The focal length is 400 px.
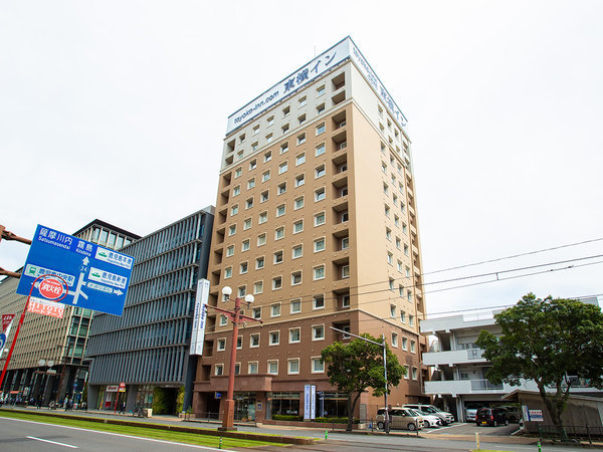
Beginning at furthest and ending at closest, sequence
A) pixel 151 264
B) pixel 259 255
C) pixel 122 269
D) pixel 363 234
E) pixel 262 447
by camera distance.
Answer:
pixel 151 264
pixel 259 255
pixel 363 234
pixel 122 269
pixel 262 447

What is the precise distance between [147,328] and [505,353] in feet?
172

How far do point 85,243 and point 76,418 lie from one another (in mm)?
20311

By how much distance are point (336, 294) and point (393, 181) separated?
69.3ft

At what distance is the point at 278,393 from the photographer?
41.1 meters

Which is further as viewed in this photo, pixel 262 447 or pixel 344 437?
pixel 344 437

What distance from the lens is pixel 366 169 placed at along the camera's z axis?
1868 inches

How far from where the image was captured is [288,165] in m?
52.8

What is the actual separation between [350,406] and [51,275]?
934 inches

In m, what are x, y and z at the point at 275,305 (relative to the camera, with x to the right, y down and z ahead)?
(-2.89, 9.00, 45.59)

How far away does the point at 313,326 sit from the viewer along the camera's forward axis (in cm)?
4106

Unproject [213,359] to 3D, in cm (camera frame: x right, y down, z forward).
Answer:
(-1082, 1638, 4981)

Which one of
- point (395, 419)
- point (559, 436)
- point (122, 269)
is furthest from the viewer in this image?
point (395, 419)

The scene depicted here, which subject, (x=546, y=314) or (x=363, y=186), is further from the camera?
(x=363, y=186)

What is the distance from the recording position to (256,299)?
48031 mm

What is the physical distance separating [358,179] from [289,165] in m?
11.5

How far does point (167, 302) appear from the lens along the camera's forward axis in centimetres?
6128

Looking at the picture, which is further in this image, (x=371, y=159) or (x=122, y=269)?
(x=371, y=159)

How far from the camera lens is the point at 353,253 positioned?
40.4m

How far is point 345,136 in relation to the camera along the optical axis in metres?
48.5

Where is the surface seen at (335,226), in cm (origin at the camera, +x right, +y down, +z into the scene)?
(361, 5, 4347)

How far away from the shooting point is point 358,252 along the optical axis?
40.4m

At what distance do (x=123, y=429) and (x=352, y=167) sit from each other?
32284mm
